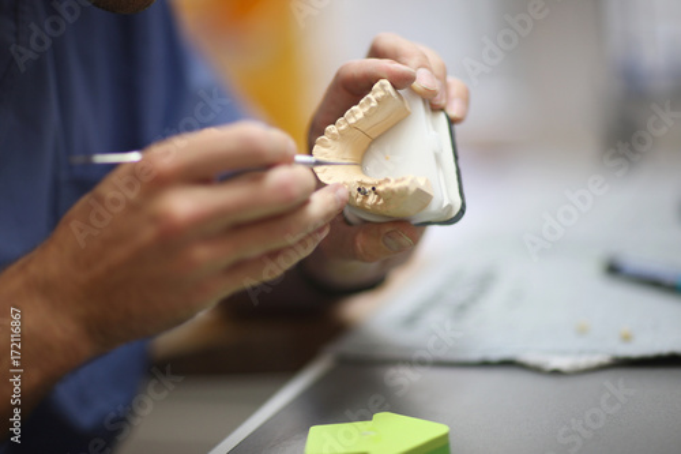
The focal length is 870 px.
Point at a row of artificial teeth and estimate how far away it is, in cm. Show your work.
Position in the image: (358, 111)
Edges: (328, 138), (388, 83)
Size in the image = sqrt((388 - 328)**2 + (138 - 83)**2) = 81 px
Physical size ~ 4.0 cm
Depth = focal length * physical size / size in the image = 870 * 4.0 / 81 = 43.0 cm
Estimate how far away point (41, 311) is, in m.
0.37
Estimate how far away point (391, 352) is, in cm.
50.1
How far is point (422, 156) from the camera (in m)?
0.43
